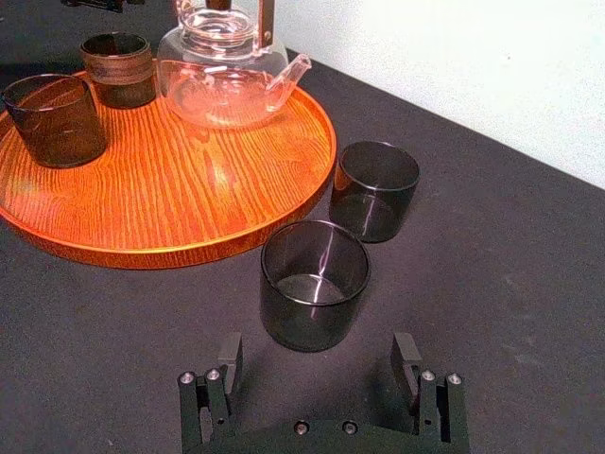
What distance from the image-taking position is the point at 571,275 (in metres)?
0.30

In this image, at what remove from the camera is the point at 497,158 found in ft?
1.36

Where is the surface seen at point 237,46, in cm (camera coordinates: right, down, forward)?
(-6.5, -18.0, 35.9)

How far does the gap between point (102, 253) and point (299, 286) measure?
0.14 meters

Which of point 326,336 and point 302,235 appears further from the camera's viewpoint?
point 302,235

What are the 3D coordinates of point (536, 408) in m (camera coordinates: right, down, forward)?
(0.143, 0.108, 0.227)

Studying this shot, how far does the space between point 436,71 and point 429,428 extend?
0.44 meters

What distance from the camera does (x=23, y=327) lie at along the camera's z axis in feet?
0.77

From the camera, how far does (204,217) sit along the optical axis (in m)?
0.31

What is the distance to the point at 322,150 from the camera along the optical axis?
391 millimetres

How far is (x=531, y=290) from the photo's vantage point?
0.29 metres

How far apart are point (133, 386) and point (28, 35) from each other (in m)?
0.59

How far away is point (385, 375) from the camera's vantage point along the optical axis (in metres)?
0.23

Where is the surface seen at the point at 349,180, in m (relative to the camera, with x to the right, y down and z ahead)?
(0.034, -0.040, 0.283)

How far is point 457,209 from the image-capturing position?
1.149 feet

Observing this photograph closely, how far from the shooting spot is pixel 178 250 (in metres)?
0.27

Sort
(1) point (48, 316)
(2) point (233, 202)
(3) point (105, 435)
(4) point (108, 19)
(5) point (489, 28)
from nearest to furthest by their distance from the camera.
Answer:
(3) point (105, 435)
(1) point (48, 316)
(2) point (233, 202)
(5) point (489, 28)
(4) point (108, 19)

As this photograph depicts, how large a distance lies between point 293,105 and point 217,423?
1.267 feet

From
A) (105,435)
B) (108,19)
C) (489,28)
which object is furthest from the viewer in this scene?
(108,19)

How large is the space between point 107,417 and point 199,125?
29.1cm

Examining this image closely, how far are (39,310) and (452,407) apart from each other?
25.4 cm

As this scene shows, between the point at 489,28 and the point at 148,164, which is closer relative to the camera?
the point at 148,164

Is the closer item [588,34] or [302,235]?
[302,235]
